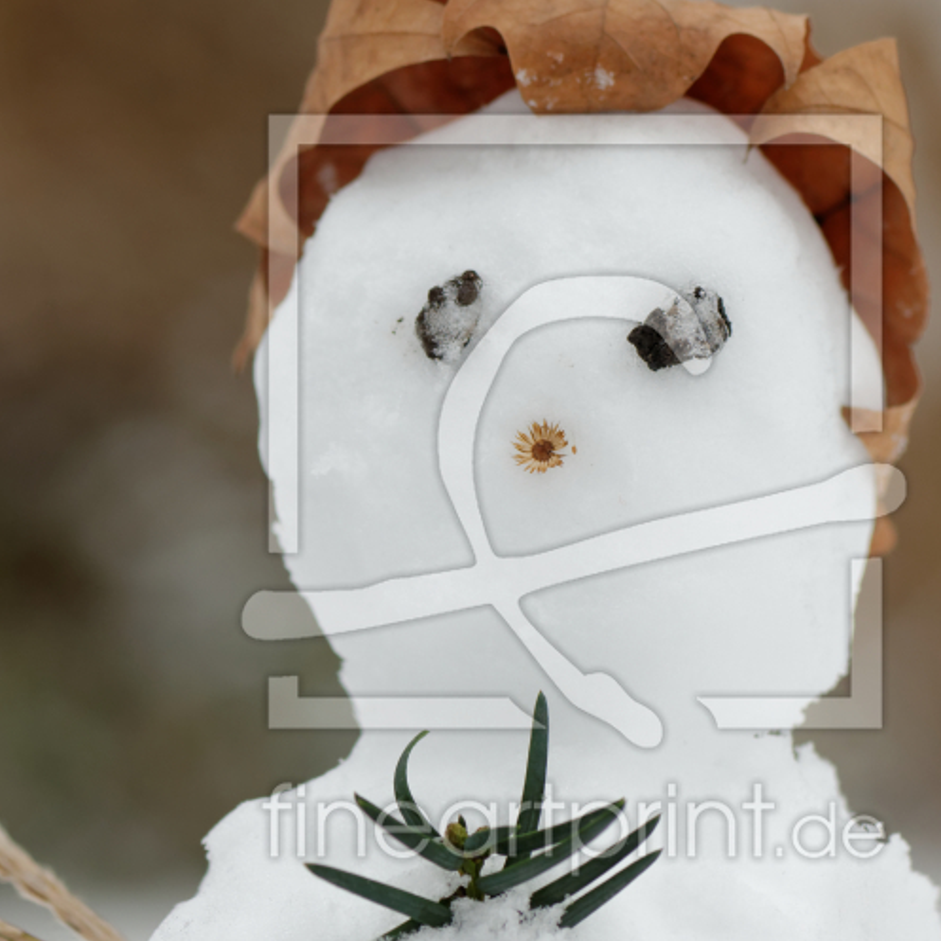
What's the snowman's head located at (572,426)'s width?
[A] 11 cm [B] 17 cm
[A]
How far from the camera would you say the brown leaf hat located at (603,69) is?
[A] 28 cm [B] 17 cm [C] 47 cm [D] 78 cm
[A]
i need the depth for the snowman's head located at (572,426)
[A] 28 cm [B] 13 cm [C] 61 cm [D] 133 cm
[A]
